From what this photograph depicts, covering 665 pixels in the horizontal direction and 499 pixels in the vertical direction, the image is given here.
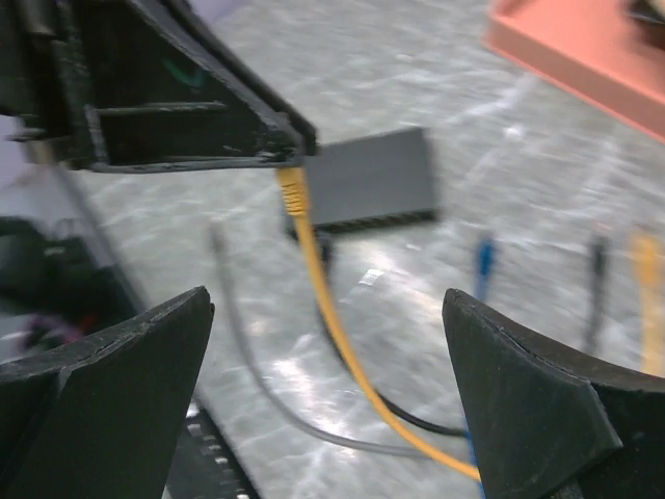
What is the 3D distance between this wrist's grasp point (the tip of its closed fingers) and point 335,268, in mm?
270

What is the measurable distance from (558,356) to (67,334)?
540 mm

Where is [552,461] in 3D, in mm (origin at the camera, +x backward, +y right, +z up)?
(-72, 38, -38)

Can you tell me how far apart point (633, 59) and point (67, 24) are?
46.8 cm

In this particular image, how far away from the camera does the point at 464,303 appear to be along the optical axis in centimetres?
12.6

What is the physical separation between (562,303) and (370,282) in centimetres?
16.9

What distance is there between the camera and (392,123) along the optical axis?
0.471 meters

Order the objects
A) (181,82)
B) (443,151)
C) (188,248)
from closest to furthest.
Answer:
1. (181,82)
2. (443,151)
3. (188,248)

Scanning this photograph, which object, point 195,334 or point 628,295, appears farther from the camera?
point 628,295

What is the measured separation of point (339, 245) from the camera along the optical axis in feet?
1.405

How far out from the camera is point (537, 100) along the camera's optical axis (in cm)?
42.6

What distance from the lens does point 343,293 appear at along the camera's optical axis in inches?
15.97

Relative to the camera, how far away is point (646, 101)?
0.358 meters

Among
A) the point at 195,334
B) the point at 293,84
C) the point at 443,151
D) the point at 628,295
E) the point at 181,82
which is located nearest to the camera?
the point at 195,334

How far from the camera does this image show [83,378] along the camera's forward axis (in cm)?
7.7

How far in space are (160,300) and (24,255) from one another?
13.8 centimetres

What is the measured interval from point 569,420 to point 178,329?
3.93 inches

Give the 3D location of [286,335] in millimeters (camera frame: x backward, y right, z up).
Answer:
(-406, -54, -87)

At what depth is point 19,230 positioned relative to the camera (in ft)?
1.334

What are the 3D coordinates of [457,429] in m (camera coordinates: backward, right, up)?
(-0.326, 0.094, -0.146)

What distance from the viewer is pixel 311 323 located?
0.403 meters

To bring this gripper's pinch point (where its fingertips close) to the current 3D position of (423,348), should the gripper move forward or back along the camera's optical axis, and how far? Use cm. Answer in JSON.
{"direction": "forward", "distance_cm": 21.2}

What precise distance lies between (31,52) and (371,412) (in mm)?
328

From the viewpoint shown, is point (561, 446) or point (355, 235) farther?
point (355, 235)

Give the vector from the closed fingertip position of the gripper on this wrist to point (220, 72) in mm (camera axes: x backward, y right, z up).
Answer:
(-6, -40, 86)

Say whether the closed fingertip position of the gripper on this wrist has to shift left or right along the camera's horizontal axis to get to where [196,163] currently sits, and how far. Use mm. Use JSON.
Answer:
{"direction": "left", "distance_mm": 54}

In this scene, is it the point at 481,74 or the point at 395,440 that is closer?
the point at 395,440
